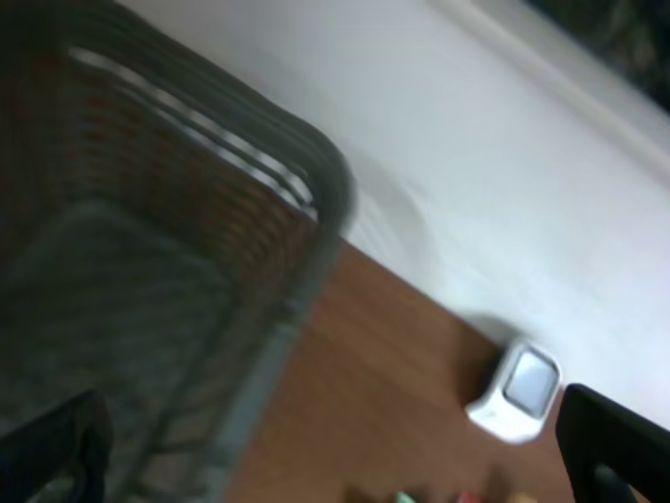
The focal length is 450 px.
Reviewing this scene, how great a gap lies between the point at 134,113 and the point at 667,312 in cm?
64.7

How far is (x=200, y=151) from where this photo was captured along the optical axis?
426 millimetres

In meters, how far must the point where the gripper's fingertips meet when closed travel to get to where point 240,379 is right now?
0.206

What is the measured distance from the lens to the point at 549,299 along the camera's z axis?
0.626m

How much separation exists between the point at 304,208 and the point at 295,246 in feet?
0.114

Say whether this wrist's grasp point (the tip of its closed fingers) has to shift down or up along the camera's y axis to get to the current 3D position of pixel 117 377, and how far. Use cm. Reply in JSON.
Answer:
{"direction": "down", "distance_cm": 9.9}

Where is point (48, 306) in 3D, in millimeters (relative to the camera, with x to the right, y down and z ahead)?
(-303, 58, 477)

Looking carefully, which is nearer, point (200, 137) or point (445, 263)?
point (200, 137)

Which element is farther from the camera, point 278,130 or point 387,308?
point 387,308

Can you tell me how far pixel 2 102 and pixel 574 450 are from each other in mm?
429

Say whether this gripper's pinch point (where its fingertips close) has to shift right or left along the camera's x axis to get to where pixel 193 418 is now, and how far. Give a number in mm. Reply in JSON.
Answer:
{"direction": "left", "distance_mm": 116}

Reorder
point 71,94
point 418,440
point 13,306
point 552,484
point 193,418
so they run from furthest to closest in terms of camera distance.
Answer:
point 552,484 → point 418,440 → point 13,306 → point 71,94 → point 193,418

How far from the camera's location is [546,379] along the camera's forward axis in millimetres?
649

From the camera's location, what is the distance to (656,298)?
545 mm

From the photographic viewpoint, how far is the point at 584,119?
0.413m

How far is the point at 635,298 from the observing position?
0.559 metres

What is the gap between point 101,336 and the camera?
0.486m

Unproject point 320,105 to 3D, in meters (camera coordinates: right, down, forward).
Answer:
(-0.018, -0.173, 0.539)

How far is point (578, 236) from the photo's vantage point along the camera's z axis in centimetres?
52.5

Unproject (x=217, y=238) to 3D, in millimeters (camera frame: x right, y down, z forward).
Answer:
(-137, -15, 529)

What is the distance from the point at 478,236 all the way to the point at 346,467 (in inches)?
13.24

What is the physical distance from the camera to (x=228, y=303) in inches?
21.73

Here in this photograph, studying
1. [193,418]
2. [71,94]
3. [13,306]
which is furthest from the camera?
[13,306]

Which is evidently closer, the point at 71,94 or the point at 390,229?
the point at 71,94

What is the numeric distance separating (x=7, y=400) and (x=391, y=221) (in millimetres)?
479

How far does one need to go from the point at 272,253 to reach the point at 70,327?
23.0 cm

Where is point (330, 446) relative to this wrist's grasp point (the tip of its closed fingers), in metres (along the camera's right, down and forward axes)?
(-0.006, 0.209, 0.468)
